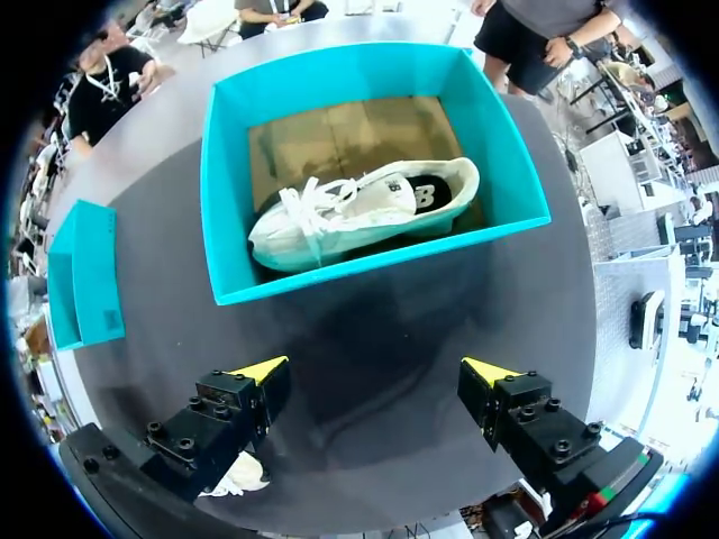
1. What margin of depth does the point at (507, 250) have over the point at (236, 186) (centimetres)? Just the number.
10.4
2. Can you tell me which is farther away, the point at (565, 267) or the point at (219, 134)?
point at (565, 267)
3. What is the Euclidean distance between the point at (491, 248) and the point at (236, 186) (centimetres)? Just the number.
39.5
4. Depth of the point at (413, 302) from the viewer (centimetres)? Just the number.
34.4
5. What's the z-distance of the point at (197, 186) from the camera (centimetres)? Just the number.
31.1
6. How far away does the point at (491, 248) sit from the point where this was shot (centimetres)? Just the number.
35.8
